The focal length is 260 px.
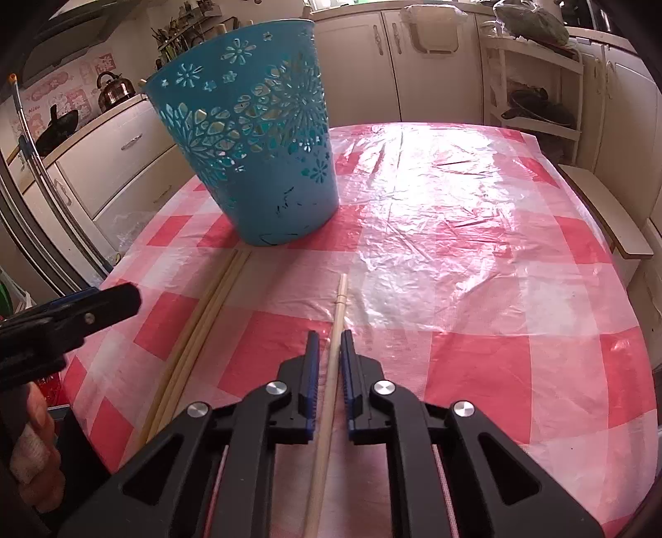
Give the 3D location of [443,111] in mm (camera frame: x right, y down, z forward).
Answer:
(472, -698, 829)

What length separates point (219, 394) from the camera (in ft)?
0.410

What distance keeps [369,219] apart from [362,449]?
16.0 centimetres

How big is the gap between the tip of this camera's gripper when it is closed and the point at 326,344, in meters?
0.006

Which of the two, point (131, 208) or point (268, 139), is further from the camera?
point (131, 208)

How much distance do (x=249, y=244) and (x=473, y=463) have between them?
0.213 metres

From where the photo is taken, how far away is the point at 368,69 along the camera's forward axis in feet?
2.527

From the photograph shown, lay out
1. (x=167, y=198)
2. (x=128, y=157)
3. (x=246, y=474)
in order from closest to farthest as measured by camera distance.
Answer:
1. (x=246, y=474)
2. (x=128, y=157)
3. (x=167, y=198)

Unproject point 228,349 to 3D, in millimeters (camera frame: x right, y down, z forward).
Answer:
(-64, 45, 145)

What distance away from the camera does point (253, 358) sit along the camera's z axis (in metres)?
0.138

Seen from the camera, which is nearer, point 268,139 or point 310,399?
point 310,399

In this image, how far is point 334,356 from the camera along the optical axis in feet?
0.415

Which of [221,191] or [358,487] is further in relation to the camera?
[221,191]

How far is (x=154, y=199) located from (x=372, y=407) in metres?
1.359

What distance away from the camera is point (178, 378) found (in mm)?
136

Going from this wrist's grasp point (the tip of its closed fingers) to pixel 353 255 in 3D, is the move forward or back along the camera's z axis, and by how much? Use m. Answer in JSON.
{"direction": "forward", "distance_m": 0.045}

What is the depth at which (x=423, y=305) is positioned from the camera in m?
0.135

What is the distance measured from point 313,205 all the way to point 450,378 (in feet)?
0.489

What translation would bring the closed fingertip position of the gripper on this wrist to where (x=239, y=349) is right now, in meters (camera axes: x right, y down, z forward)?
(-0.057, 0.008, 0.014)

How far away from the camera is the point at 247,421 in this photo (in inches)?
2.39

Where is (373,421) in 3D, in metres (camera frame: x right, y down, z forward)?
(0.013, 0.044, 0.068)

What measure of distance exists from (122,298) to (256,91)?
0.444 ft

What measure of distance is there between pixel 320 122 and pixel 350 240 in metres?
0.089

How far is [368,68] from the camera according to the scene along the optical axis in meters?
0.765

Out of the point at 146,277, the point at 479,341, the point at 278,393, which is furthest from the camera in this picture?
the point at 146,277

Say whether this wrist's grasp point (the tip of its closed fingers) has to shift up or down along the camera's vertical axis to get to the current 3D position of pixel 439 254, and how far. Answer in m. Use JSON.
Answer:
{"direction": "up", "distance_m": 0.051}

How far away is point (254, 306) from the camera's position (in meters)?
0.165
